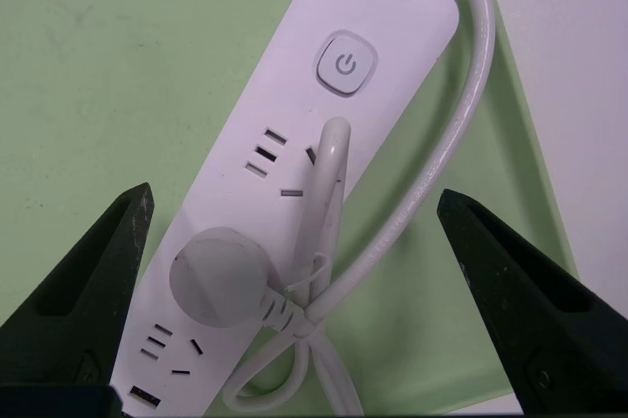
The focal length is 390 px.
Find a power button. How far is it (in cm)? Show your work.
Position in the image: (345, 63)
Opposite edges: (331, 87), (360, 40)
Size in pixels = √((360 - 331)² + (87 - 40)²) = 55 px
True size ≈ 1.6 cm
Depth = focal length · true size / size in pixels = 390 · 1.6 / 55 = 11.3 cm
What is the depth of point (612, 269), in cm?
16.1
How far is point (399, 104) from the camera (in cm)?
12.1
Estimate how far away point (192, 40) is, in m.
0.151
